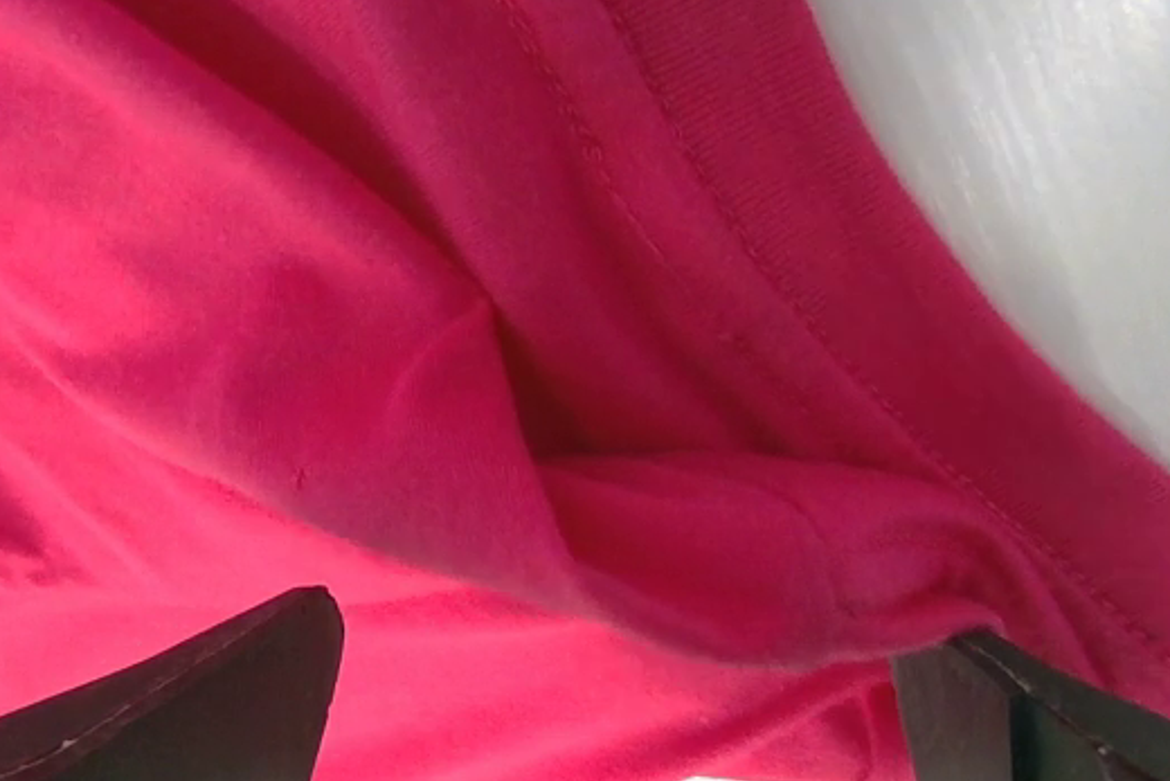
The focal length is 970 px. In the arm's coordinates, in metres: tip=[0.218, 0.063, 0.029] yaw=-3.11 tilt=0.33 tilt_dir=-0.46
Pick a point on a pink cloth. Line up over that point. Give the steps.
Pink cloth: at (388, 282)
Where the gripper would land: (636, 565)
Error right in the picture ≈ -0.030 m
Error up in the picture ≈ 0.050 m
Picture right, in the arm's axes = (cos(yaw), sin(yaw)) = (cos(-3.11), sin(-3.11)) = (-1.000, -0.032)
Picture up, in the arm's axes = (-sin(yaw), cos(yaw)) = (0.032, -1.000)
Move = error right · picture right + error up · picture up = -0.030 · (-1.000, -0.032) + 0.050 · (0.032, -1.000) = (0.032, -0.049) m
Goal = tip + move = (0.218, 0.063) + (0.032, -0.049) = (0.250, 0.014) m
Length of the move = √(0.032² + (-0.049)²) = 0.059 m
Lined up before the move (within 0.02 m)? 0.059 ≥ 0.02, so no
